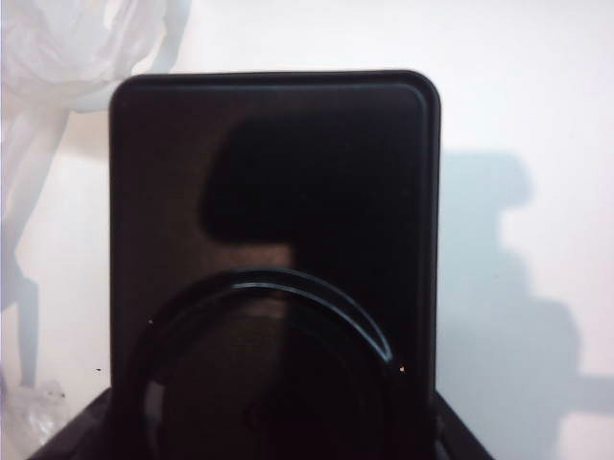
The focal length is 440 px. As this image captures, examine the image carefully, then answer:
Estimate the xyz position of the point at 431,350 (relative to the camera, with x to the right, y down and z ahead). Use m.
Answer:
(0.023, 0.024, 0.085)

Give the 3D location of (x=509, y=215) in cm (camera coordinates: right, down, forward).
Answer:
(8.9, -0.6, 19.8)

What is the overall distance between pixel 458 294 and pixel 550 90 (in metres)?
0.10

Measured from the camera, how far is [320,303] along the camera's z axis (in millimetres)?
80

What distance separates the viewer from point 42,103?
25.9 cm

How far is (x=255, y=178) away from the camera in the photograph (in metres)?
0.09

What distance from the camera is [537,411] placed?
0.19 metres

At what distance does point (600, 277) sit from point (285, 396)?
6.55 inches

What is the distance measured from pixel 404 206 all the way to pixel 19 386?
26.8cm

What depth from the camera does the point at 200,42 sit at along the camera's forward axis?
24.5 cm

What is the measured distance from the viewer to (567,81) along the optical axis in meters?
0.20

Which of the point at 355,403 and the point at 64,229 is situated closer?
the point at 355,403

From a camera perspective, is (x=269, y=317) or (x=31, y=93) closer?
(x=269, y=317)

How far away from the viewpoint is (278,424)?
0.08 metres

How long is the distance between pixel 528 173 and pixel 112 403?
18.6 cm

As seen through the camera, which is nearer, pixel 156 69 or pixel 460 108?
pixel 460 108

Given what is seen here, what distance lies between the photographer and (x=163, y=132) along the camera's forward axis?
0.290ft
